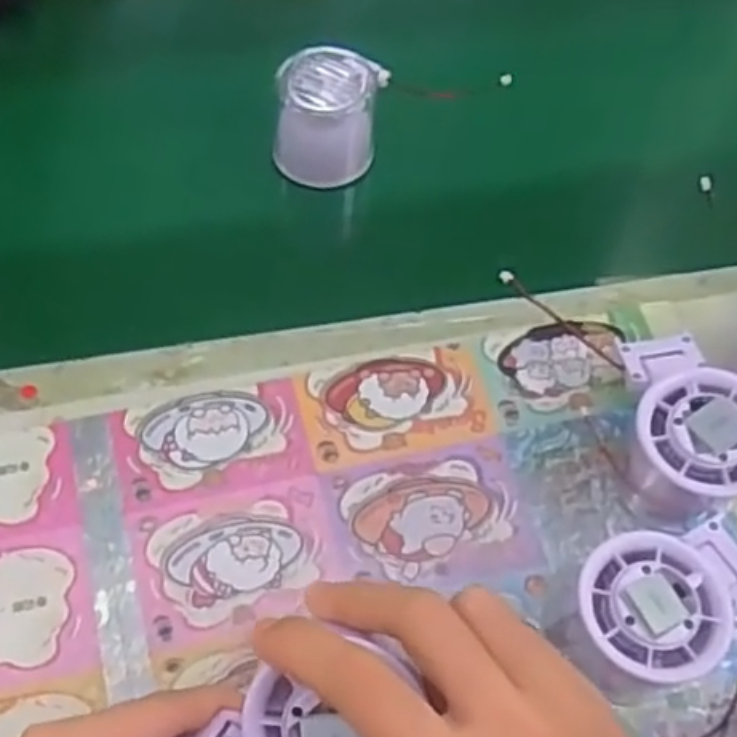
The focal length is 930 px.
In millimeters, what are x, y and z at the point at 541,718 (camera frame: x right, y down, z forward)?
(49, 99, 263)

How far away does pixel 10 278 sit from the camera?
687 mm

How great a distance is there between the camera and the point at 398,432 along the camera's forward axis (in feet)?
1.486

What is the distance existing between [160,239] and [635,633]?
517mm

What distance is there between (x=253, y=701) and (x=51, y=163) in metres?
0.504

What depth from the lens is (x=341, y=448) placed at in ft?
1.461

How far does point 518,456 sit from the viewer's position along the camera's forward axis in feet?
1.485

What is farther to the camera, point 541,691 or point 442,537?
point 442,537

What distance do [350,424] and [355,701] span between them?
0.669ft

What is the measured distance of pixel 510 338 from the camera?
483mm

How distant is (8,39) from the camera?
62.4 centimetres

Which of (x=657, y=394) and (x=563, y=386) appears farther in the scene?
(x=563, y=386)

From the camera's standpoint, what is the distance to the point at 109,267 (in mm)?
743

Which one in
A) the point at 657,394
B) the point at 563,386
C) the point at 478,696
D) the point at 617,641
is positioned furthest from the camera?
the point at 563,386

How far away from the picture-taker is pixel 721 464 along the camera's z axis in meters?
0.397

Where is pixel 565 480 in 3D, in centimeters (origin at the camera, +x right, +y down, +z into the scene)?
(9.2, 5.3, 44.9)

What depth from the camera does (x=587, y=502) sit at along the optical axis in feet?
1.453

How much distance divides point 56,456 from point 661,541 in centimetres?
26.9

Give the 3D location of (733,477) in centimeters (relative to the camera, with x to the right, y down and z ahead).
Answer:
(15.2, 4.6, 40.6)

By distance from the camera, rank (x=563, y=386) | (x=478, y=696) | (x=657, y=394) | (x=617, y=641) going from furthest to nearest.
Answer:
(x=563, y=386)
(x=657, y=394)
(x=617, y=641)
(x=478, y=696)

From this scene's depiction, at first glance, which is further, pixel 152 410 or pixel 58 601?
pixel 152 410

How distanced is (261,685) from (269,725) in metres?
0.013
